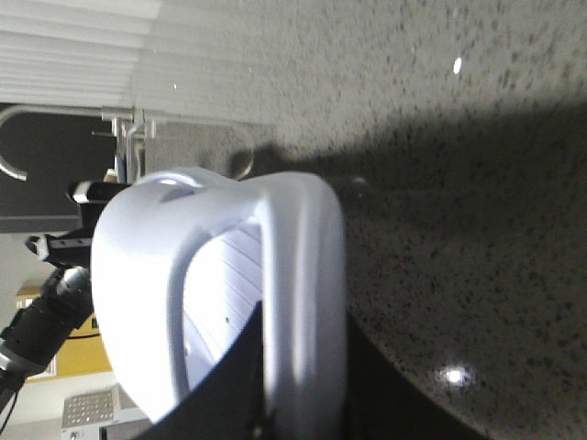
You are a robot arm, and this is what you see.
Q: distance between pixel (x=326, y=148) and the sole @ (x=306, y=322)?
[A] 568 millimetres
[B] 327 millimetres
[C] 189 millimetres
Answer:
[C] 189 millimetres
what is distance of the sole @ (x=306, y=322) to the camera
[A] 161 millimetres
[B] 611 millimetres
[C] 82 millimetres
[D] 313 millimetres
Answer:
[C] 82 millimetres
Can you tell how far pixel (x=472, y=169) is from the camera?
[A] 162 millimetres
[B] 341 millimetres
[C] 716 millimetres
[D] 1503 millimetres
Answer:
[A] 162 millimetres
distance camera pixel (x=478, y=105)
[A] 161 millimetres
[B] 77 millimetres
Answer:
[A] 161 millimetres
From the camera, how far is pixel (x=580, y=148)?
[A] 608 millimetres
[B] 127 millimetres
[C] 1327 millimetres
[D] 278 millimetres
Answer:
[B] 127 millimetres
